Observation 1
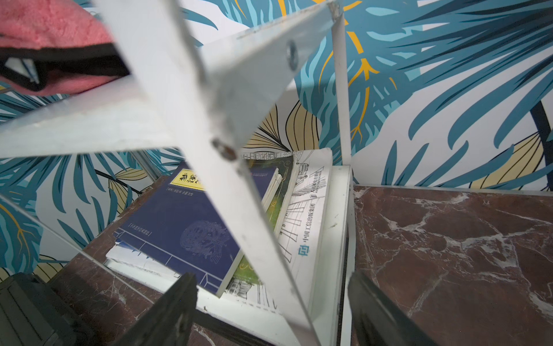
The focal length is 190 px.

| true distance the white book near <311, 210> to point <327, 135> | 28.2 cm. |
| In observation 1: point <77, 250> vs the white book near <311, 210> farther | Point <77, 250>. |
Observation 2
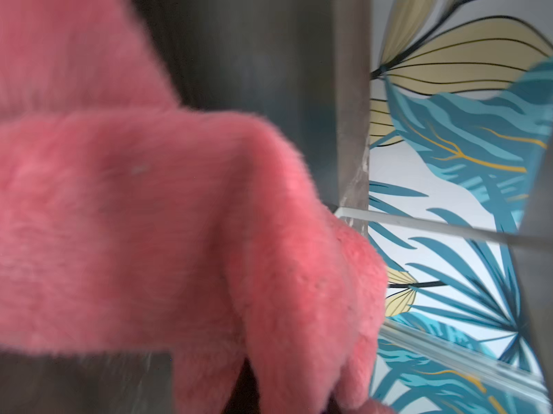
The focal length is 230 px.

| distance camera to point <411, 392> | 48.7 cm. |
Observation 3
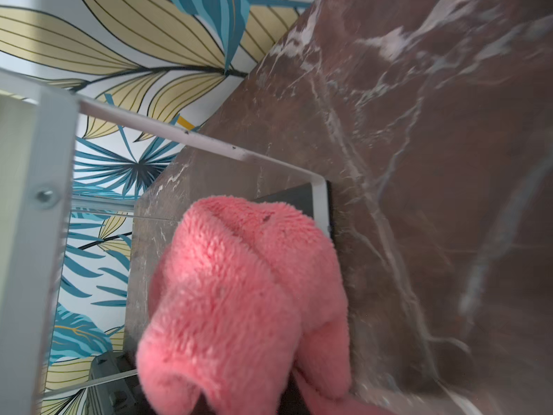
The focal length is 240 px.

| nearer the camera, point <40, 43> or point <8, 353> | Point <8, 353>. |
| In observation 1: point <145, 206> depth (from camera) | 26.7 cm. |
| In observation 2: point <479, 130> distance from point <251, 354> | 42.2 cm. |
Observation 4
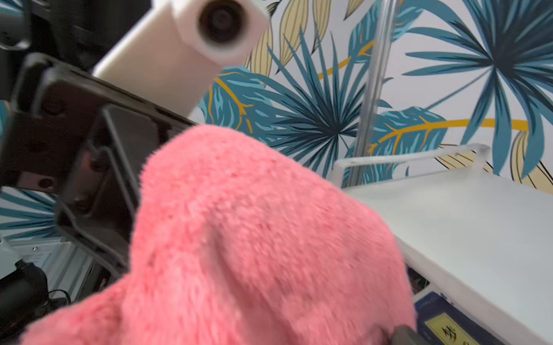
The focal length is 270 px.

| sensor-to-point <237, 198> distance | 7.7 cm. |
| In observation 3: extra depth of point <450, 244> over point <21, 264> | 7.2 cm. |
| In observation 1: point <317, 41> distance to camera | 10.6 cm. |
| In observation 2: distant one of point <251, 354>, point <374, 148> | Point <374, 148>. |
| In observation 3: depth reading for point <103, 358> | 55.8 cm. |
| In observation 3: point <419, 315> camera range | 14.4 cm. |
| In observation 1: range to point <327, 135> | 44.9 cm. |
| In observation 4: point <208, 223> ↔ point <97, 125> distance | 8.3 cm. |
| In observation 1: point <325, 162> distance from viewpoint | 25.8 cm. |
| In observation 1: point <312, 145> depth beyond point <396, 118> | 10.3 cm. |
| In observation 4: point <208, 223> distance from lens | 7.0 cm. |
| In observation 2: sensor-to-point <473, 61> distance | 29.9 cm. |
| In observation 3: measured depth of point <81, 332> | 62.8 cm. |
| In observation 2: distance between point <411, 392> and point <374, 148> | 47.8 cm. |
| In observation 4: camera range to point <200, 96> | 14.8 cm. |
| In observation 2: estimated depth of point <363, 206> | 41.5 cm. |
